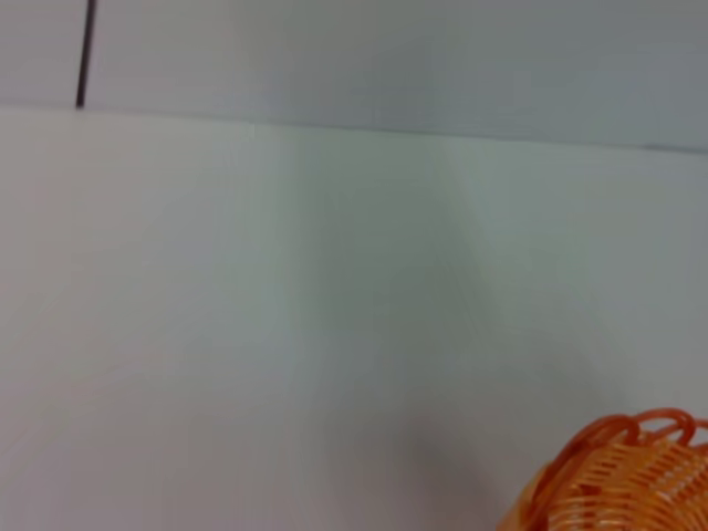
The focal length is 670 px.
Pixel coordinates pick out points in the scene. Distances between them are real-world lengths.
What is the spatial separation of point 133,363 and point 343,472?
0.10 m

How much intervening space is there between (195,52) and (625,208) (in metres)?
0.30

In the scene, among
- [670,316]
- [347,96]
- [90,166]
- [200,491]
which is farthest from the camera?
[670,316]

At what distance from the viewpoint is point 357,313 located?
333 millimetres

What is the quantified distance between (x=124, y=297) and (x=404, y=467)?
144 millimetres

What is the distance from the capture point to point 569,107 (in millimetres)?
431

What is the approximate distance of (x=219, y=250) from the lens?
318mm

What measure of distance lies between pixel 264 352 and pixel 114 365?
6.4 centimetres

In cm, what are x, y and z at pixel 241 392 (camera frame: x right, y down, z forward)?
(-4.5, 5.3, 28.9)

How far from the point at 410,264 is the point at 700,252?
24.1 cm

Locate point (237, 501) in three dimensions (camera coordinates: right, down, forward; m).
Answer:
(-0.043, 0.092, 0.267)

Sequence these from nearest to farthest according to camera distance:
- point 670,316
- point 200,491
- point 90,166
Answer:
point 200,491 < point 90,166 < point 670,316

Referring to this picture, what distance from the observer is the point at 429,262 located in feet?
1.21

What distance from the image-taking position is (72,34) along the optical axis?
1.005ft

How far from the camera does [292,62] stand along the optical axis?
0.34 m

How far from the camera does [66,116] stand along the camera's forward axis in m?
0.32

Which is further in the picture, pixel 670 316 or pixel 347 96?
pixel 670 316

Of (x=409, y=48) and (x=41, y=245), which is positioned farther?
(x=409, y=48)

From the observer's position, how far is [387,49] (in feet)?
1.13

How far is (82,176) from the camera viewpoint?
30.8 cm

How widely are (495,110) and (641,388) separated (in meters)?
0.18

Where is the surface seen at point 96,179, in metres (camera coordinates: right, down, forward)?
(-0.114, -0.041, 0.310)

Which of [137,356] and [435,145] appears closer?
[137,356]
